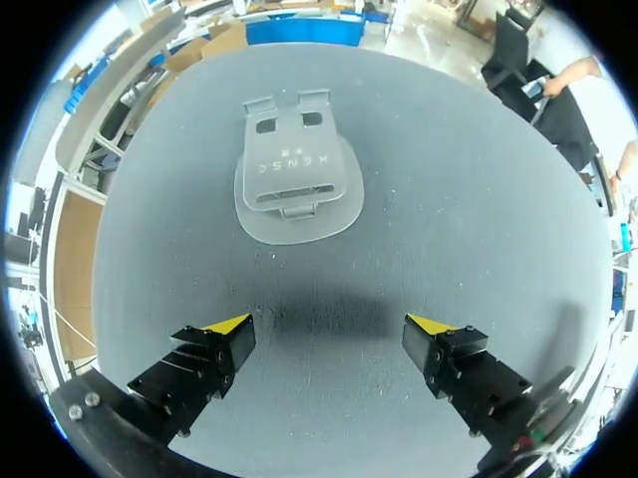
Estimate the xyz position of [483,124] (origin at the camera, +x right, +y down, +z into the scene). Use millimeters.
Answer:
(170, -134, 153)

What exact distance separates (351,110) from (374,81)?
56mm

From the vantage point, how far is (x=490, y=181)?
0.14 meters

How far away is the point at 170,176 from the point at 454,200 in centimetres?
22.7

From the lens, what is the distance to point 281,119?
4.69 inches

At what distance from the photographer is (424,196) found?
0.442ft

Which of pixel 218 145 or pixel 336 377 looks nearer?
pixel 336 377

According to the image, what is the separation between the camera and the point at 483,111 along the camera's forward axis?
0.16 m

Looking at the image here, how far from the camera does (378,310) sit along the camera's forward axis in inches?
4.80

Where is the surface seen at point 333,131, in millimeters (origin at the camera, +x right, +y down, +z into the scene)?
(3, -72, 119)

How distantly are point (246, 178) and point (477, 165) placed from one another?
185 mm

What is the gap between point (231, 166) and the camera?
0.437ft

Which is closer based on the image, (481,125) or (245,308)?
(245,308)

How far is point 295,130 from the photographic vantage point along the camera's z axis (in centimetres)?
11.7

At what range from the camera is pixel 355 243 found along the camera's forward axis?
12.8 centimetres

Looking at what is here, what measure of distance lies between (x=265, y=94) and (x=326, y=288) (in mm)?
173

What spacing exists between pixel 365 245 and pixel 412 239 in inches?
1.27

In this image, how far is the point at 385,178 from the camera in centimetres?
13.6

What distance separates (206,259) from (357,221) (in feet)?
0.33

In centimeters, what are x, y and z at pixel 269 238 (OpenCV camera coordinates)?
(-3.6, -0.5, 12.6)
